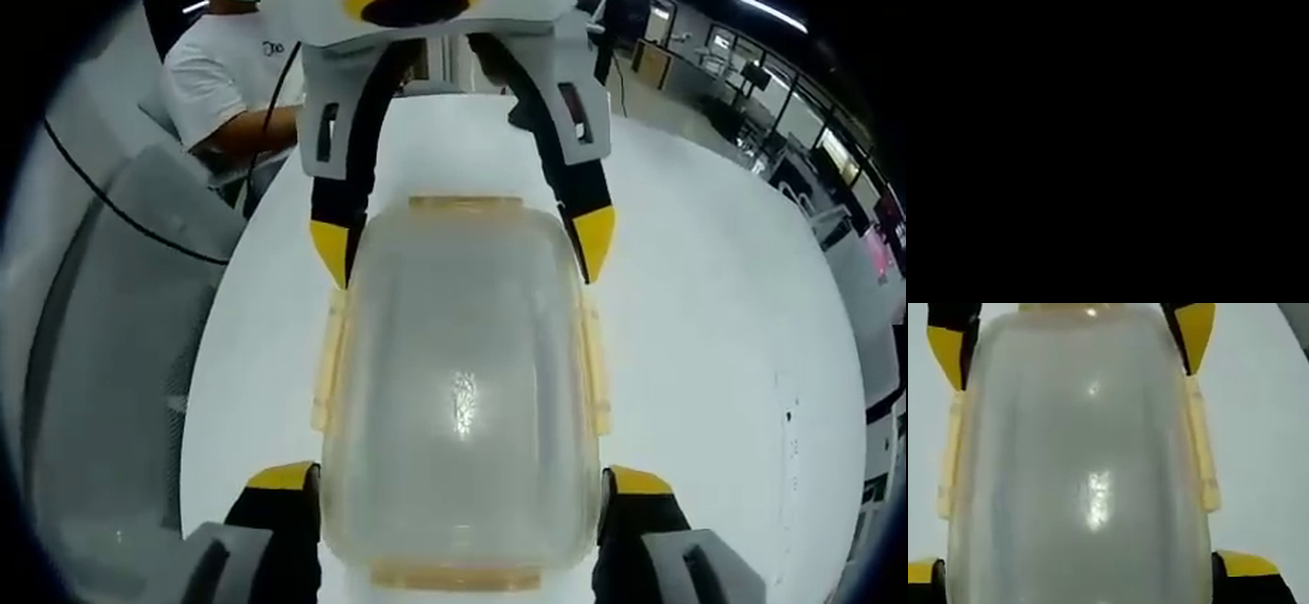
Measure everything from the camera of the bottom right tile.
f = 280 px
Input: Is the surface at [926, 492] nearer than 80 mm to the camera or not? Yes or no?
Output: No
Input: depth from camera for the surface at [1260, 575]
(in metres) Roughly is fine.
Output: 0.08
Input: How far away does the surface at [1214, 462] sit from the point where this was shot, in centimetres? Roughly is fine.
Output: 19
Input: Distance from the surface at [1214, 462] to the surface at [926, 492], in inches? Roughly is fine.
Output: 8
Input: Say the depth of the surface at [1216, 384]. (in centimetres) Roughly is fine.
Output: 21
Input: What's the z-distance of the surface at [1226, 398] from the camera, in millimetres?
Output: 206
